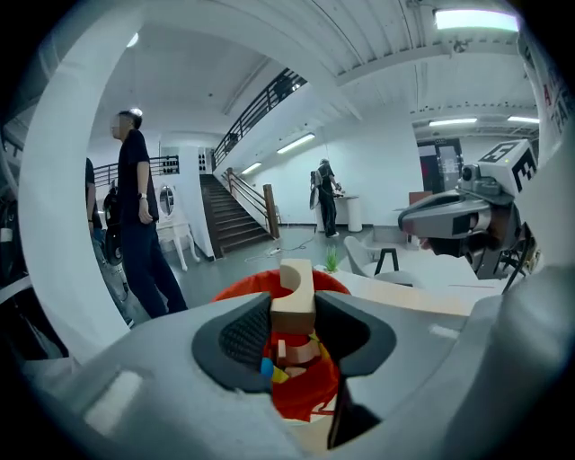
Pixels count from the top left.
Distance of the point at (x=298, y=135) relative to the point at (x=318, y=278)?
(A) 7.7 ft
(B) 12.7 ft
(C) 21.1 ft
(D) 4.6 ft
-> (B) 12.7 ft
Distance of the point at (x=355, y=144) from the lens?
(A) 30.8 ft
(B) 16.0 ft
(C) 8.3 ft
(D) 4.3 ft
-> (C) 8.3 ft
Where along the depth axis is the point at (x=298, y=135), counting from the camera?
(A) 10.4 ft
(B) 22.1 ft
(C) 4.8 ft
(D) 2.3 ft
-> (A) 10.4 ft
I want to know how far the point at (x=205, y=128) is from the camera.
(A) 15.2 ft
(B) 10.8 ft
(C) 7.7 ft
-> (A) 15.2 ft
